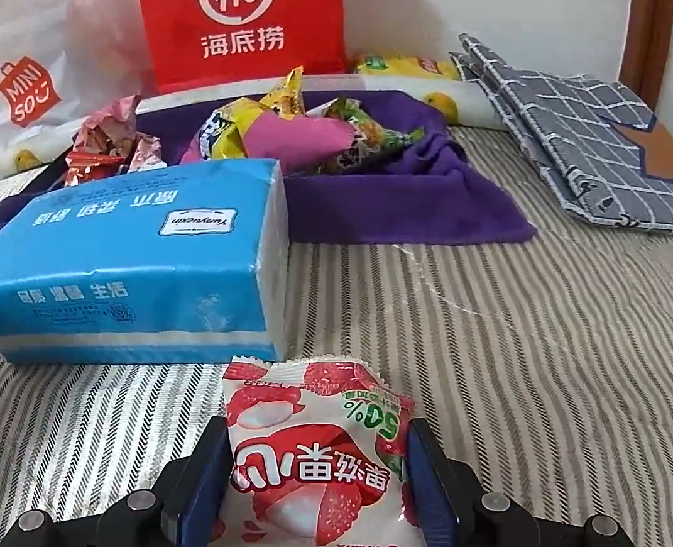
**between pixel (533, 281) and pixel (447, 141) which is further from camera**
pixel (447, 141)

**Let me know the depth of pixel (33, 386). I need it in centimetres.**
14.1 cm

**How far away does pixel (9, 449) sit from the point where this was shot? I need it in centimetres.**
11.4 cm

**Please determine whether pixel (512, 244) is closer to the camera than pixel (117, 527).**
no

**So how far away from us is pixel (605, 520) in this picture? I need it in centimetres.**
5.6 cm

**Determine the distance from pixel (447, 141) to pixel (9, 449). I need it in centimetres.**
30.0 cm

